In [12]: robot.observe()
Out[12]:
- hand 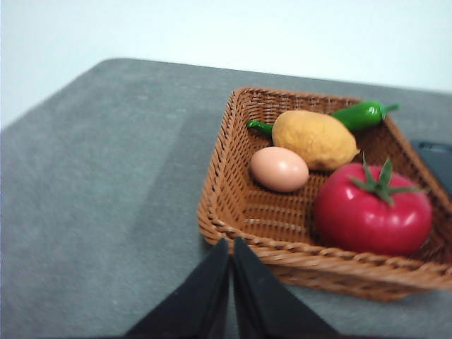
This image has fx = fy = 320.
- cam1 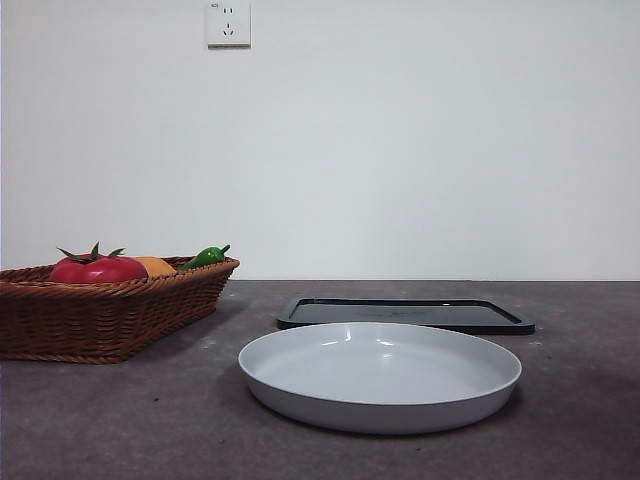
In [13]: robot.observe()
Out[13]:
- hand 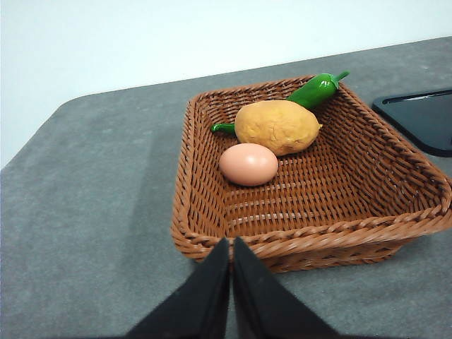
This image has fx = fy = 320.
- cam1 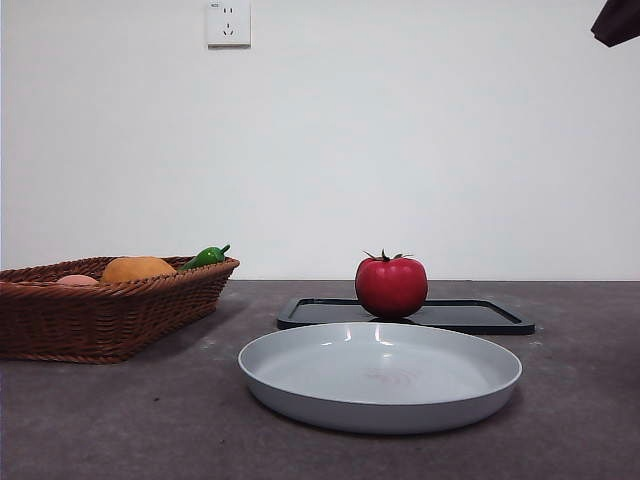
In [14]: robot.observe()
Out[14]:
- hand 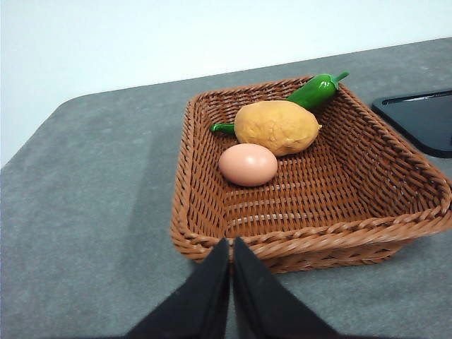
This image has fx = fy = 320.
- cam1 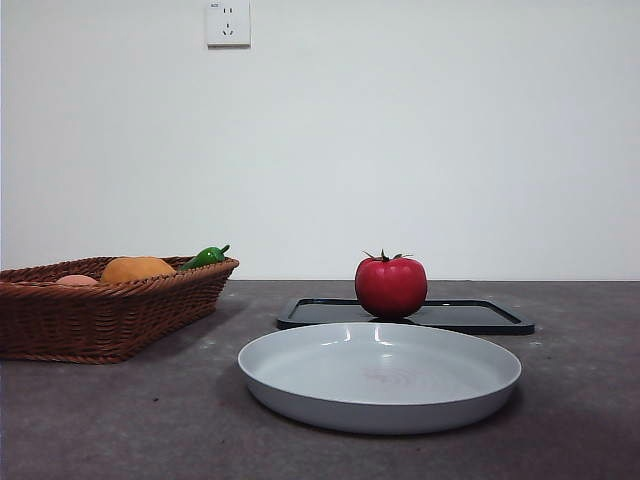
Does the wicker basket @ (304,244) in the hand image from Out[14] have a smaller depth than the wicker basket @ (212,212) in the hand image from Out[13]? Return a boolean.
true
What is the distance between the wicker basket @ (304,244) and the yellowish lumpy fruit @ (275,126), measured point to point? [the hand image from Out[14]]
0.166m
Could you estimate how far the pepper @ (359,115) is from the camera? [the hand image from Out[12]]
0.378m
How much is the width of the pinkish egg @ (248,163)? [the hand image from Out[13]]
0.058m
